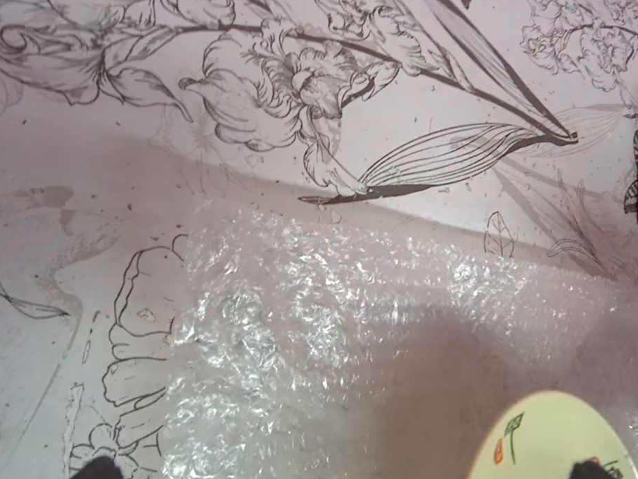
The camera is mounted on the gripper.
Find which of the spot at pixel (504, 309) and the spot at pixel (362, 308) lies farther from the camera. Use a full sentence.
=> Comparing how far the spot at pixel (504, 309) and the spot at pixel (362, 308) are from the camera, the farther is the spot at pixel (504, 309).
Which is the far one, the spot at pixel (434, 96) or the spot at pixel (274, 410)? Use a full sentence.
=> Between the spot at pixel (434, 96) and the spot at pixel (274, 410), the more distant from the lens is the spot at pixel (434, 96).
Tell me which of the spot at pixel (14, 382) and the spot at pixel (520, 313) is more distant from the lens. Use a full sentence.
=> Out of the spot at pixel (14, 382) and the spot at pixel (520, 313), the one further from the camera is the spot at pixel (520, 313).
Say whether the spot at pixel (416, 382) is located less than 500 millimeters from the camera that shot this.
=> yes
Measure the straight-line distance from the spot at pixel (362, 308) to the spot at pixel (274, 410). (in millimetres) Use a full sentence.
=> The estimated distance from the spot at pixel (274, 410) to the spot at pixel (362, 308) is 69 millimeters.
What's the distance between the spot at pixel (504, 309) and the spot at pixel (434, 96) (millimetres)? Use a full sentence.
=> The segment joining the spot at pixel (504, 309) and the spot at pixel (434, 96) has a length of 144 millimeters.
